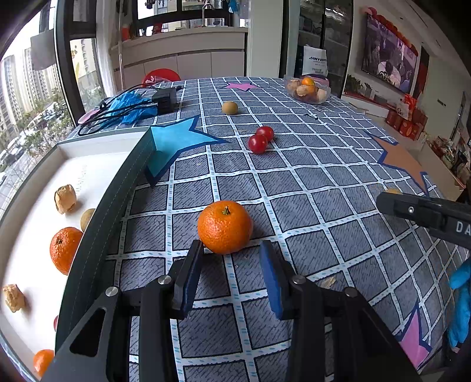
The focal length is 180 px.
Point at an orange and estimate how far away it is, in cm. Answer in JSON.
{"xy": [224, 223], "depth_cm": 10.7}
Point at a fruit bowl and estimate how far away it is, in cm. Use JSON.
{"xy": [305, 89], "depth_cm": 33.3}
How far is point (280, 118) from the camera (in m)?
0.280
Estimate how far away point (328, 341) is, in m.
0.080
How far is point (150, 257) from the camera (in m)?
0.120
